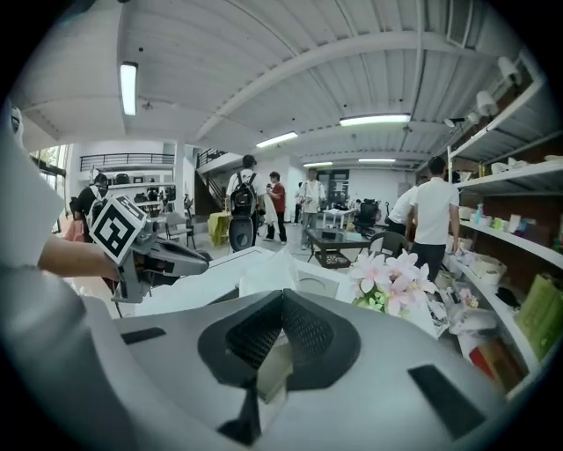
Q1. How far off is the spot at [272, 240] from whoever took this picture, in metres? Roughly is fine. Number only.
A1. 3.2

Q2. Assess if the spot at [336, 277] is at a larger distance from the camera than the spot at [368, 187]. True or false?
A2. false

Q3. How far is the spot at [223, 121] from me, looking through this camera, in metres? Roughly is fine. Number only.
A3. 2.5

